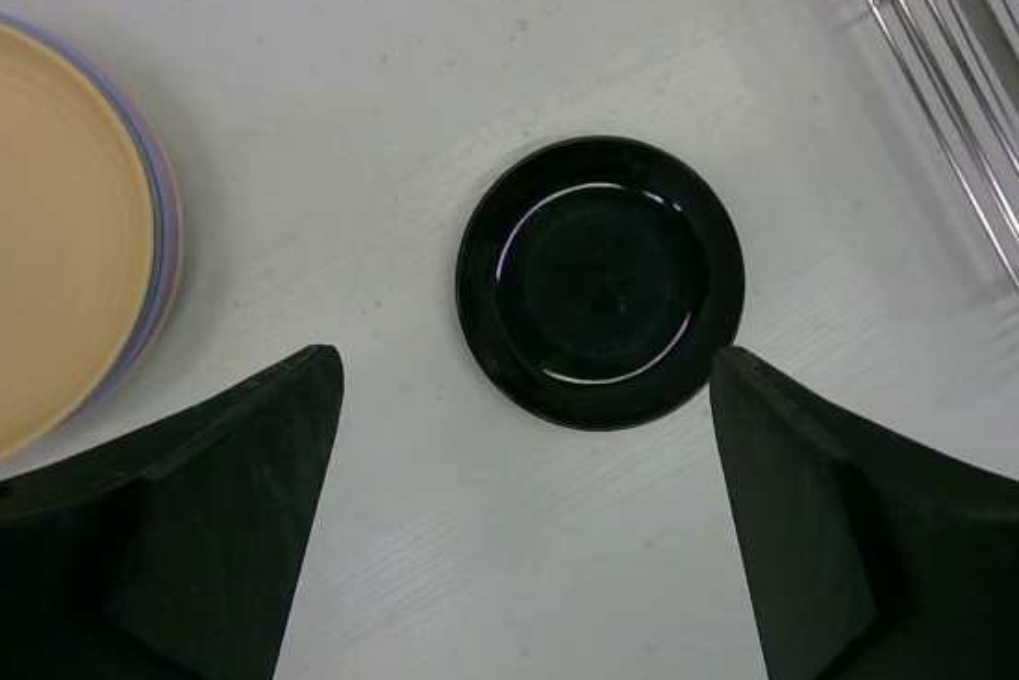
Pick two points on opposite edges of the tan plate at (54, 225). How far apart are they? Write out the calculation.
True size: about 15.5 cm
Edge pixels: (53, 50), (53, 427)
Apparent size = 427 - 50 = 377 px
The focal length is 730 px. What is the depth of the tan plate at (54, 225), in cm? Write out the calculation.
Depth = focal length * true size / apparent size = 730 * 15.5 / 377 = 30.0 cm
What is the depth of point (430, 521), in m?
0.37
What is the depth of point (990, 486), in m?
0.08
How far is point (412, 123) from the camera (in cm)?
37.0
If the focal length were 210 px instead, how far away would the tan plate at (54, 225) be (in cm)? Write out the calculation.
Depth = focal length * true size / apparent size = 210 * 15.5 / 377 = 8.6 cm
